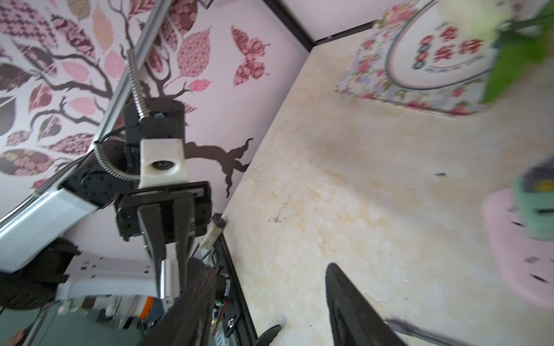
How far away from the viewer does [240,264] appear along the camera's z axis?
54.1 cm

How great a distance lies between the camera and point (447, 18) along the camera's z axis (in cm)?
32.6

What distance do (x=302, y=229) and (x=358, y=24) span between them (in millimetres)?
559

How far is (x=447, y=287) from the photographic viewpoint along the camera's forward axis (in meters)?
0.217

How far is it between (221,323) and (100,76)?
71.3 cm

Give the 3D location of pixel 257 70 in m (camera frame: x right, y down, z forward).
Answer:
(-0.046, -0.329, 0.710)

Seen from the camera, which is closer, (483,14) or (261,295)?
(483,14)

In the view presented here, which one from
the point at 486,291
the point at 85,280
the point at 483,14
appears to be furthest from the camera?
the point at 85,280

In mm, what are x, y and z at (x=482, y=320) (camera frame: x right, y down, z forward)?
(210, 142, 192)

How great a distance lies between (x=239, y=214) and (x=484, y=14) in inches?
25.33

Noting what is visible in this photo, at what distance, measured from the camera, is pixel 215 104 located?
27.21 inches

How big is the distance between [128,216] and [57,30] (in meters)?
0.613

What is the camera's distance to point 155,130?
17.5cm

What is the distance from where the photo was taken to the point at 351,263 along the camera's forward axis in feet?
1.017

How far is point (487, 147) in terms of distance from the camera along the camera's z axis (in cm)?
23.6

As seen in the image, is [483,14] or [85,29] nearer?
[483,14]

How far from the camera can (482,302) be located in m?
0.196
